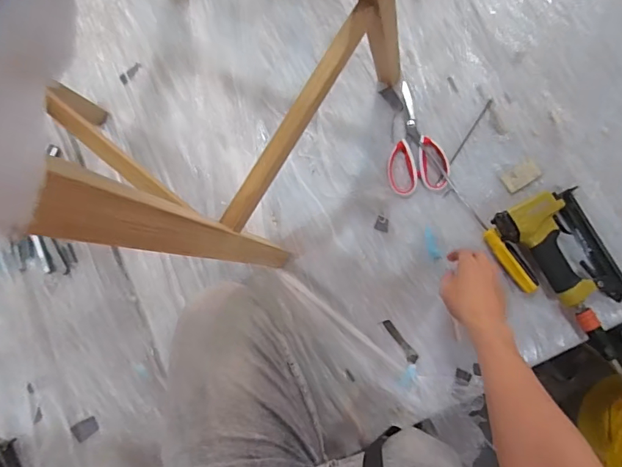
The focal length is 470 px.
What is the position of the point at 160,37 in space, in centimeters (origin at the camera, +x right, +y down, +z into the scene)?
(-26.7, -35.5, 87.9)

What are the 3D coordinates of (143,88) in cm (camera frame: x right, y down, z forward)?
(-29.6, -26.0, 87.8)

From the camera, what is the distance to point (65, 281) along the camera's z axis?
86.5cm

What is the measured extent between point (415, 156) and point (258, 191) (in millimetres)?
314

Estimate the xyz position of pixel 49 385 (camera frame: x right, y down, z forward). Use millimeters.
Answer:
(-423, 248, 839)

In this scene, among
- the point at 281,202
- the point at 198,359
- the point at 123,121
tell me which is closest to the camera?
the point at 198,359

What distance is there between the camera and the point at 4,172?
24.3cm

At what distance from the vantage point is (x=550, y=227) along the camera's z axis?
664 millimetres

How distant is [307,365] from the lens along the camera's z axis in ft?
2.424

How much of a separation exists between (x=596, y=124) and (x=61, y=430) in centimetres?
99.7

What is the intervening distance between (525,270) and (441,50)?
1.286ft

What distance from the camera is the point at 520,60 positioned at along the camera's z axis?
0.741 meters

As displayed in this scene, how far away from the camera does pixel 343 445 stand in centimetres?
72.8

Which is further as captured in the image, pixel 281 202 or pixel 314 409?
pixel 281 202

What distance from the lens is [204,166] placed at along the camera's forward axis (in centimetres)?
82.7

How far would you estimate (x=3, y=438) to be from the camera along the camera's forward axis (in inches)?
33.65

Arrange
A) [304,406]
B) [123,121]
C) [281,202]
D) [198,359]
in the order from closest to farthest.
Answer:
[198,359]
[304,406]
[281,202]
[123,121]

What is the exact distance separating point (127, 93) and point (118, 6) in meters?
0.171

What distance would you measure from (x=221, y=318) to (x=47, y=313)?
0.387 m

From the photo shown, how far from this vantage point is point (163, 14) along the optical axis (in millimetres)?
881

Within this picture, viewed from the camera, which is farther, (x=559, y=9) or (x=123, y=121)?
(x=123, y=121)

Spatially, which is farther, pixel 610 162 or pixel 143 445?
pixel 143 445

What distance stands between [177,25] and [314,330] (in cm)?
59.2
